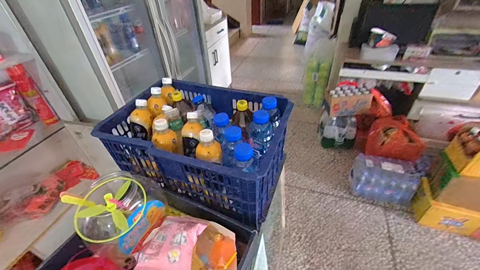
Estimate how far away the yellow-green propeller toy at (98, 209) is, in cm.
44.6
